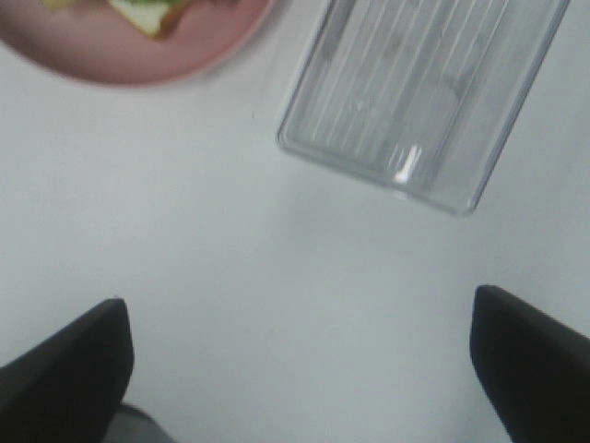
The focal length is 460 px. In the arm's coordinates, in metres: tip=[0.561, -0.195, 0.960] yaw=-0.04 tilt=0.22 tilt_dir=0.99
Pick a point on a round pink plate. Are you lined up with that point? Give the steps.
Round pink plate: pixel (85, 41)
Where the gripper would land: (254, 199)
Offset right in the picture ≈ -0.104 m
Offset up in the picture ≈ 0.100 m
Picture right, in the arm's axes = (cos(yaw), sin(yaw)) = (cos(-0.04), sin(-0.04)) = (0.999, -0.040)
Picture up, in the arm's axes = (-sin(yaw), cos(yaw)) = (0.040, 0.999)
Move = offset right × picture right + offset up × picture up = -0.104 × (0.999, -0.040) + 0.100 × (0.040, 0.999) = (-0.100, 0.104) m
Goal = tip + move = (0.561, -0.195) + (-0.100, 0.104) = (0.461, -0.091) m
Length of the move = √((-0.100)² + 0.104²) = 0.144 m
Lined up (within 0.02 m)? 0.144 ≥ 0.02, so no
